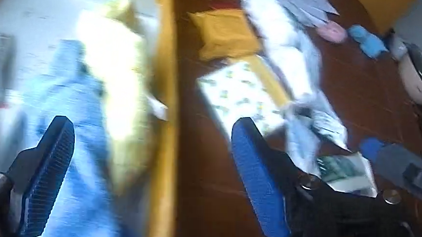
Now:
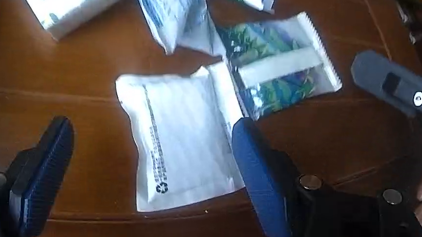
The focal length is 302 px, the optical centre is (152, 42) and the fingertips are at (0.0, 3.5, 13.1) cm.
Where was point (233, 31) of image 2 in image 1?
[323, 160]
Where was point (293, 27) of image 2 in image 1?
[356, 160]
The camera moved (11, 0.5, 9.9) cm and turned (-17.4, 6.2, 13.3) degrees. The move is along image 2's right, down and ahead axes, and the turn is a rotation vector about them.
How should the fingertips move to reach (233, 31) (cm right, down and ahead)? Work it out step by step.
Match in image 1: (323, 160)
Lens distortion: too large to triangulate
Depth ≈ 20.6 cm
Right of the camera ≈ 5.7 cm
Down from the camera ≈ -0.8 cm
From the fingertips = (right, down, depth) - fingertips = (5.7, -0.8, 20.6) - (0.0, 3.5, 13.1) = (5.7, -4.3, 7.5) cm
Is that point where the fingertips would close? no
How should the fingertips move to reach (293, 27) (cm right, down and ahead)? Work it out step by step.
Match in image 1: (356, 160)
Lens distortion: too large to triangulate
Depth ≈ 21.4 cm
Right of the camera ≈ 10.8 cm
Down from the camera ≈ -1.2 cm
From the fingertips = (right, down, depth) - fingertips = (10.8, -1.2, 21.4) - (0.0, 3.5, 13.1) = (10.8, -4.7, 8.3) cm
Is that point where the fingertips would close? no
